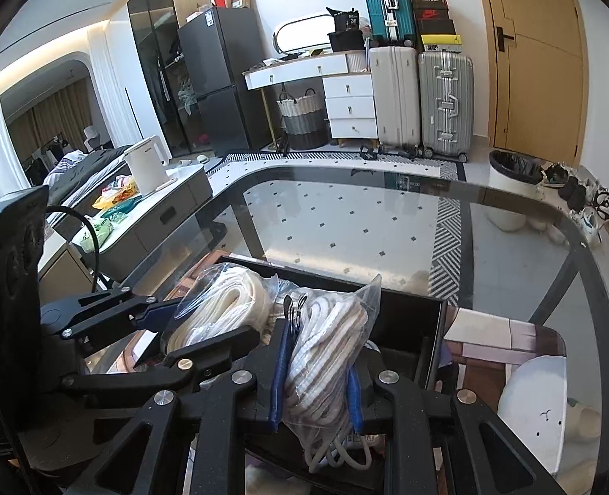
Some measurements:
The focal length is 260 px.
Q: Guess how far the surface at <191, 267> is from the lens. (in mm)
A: 340
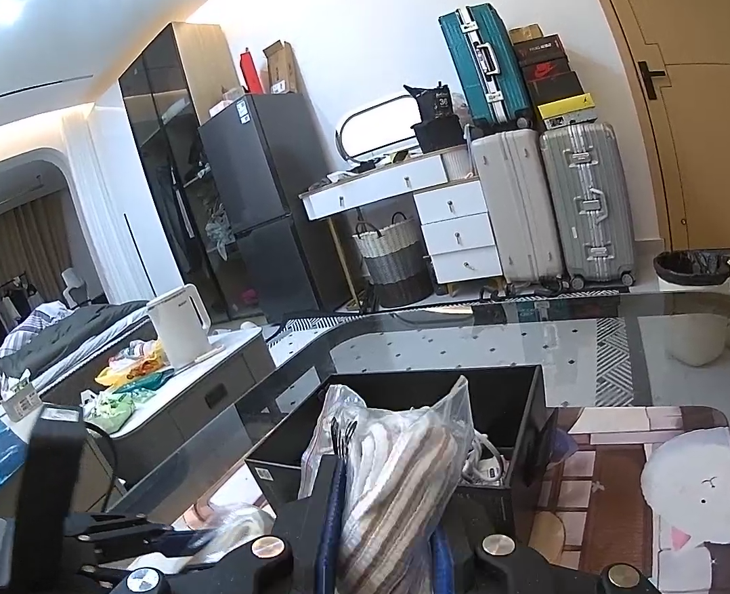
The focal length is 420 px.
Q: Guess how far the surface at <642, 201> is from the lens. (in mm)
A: 1830
